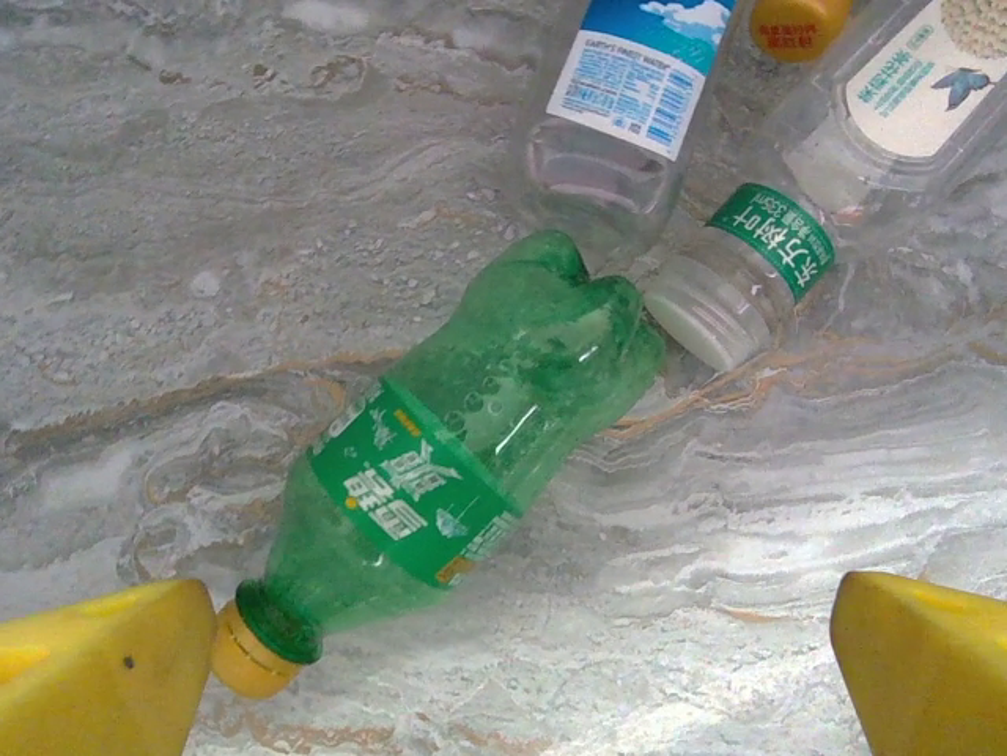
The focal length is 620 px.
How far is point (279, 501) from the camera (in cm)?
22.0
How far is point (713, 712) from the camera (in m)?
0.214
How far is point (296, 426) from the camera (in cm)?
22.2
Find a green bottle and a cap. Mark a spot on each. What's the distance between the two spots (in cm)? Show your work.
Green bottle: at (457, 457), depth ~ 16.1 cm
Cap: at (252, 646), depth ~ 17.1 cm
Gap in the image plane ~ 8.0 cm
Depth gap = 17.1 - 16.1 = 1.0 cm
Total distance = sqrt(gap in the image plane**2 + depth gap**2) = sqrt(8.0**2 + 1.0**2) = 8.1 cm
